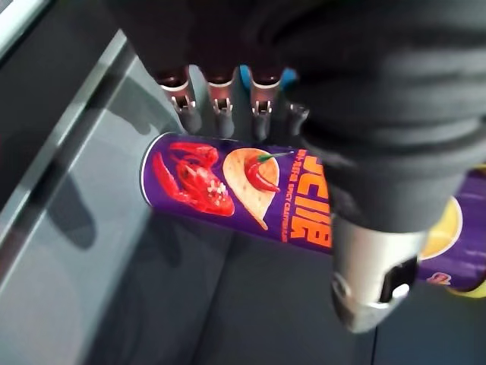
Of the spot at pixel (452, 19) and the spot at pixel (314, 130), the spot at pixel (314, 130) is lower.
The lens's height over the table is 14.6 centimetres.
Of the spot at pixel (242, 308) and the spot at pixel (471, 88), the spot at pixel (242, 308) is lower.
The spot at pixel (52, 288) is 0.0 centimetres above the table.
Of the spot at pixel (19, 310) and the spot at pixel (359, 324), the spot at pixel (19, 310) is lower.
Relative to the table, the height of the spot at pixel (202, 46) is 9.1 centimetres.
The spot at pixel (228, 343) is 3.4 centimetres above the table.
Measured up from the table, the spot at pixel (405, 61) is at 15.1 centimetres.
